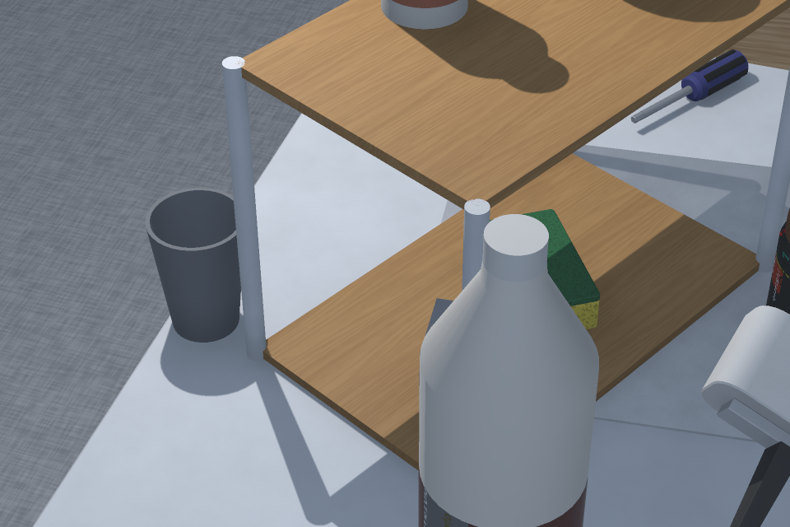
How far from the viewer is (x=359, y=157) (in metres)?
1.336

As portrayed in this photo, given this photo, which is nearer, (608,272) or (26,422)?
(608,272)

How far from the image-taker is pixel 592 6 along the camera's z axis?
3.453 ft

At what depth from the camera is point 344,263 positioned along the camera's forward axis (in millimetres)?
1240

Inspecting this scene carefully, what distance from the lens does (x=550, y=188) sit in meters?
1.291

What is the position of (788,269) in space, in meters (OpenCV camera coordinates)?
(0.260, 0.004, 1.115)

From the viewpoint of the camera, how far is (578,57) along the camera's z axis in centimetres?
101.0

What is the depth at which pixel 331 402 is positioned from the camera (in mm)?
1121

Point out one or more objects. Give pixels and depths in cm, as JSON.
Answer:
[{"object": "bottle", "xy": [507, 394], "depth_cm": 79.2}, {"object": "screwdriver", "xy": [704, 81], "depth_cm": 137.7}]

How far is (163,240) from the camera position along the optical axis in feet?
3.804

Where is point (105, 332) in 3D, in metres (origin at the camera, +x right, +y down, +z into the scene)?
(-0.436, 0.104, 2.546)

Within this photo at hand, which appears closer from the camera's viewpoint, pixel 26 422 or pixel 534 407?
pixel 534 407

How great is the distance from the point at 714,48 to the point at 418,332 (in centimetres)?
29.2

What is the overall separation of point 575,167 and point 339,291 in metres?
0.230

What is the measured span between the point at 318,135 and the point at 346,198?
0.281ft

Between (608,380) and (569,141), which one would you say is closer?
(569,141)

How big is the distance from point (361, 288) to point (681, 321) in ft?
0.743

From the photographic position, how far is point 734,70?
1.394 m
